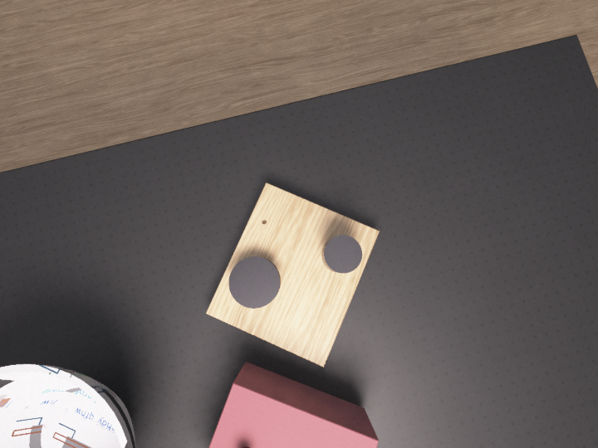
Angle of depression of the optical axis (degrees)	83°
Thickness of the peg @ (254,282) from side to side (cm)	4 centimetres
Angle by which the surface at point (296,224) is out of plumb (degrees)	90°
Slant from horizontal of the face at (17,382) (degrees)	64°
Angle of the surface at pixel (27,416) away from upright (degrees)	31°
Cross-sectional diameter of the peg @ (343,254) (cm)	3 centimetres
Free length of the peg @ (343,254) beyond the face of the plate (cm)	3 centimetres
